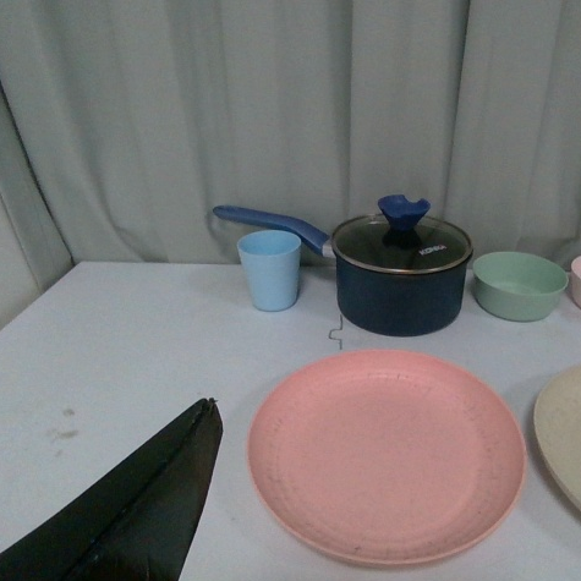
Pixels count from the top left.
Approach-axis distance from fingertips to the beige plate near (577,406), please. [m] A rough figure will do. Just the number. 0.27
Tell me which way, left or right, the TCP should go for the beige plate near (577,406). right
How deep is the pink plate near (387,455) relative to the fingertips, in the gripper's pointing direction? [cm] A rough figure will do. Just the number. 22
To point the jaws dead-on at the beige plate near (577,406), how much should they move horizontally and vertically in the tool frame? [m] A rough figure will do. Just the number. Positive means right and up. (0.20, -0.25)
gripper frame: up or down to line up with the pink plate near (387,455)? down
